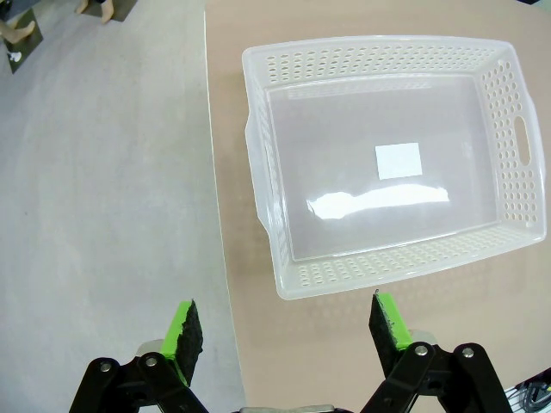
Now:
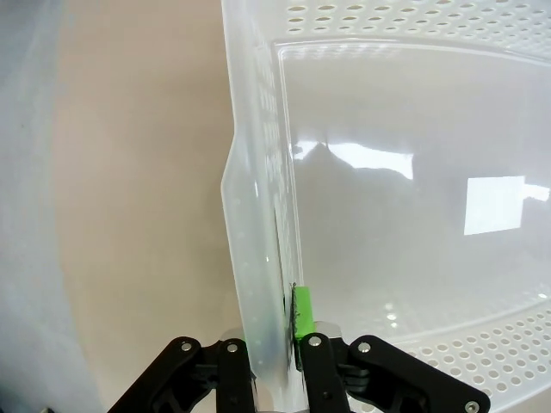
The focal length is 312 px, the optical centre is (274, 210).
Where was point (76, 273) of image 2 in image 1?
[252, 288]
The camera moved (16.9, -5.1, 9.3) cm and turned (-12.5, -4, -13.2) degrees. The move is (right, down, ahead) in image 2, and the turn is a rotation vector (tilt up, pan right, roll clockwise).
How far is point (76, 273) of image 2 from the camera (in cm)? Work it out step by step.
In image 1: (252, 288)
Lens distortion: too large to triangulate
Depth by eye ~ 23.9 cm
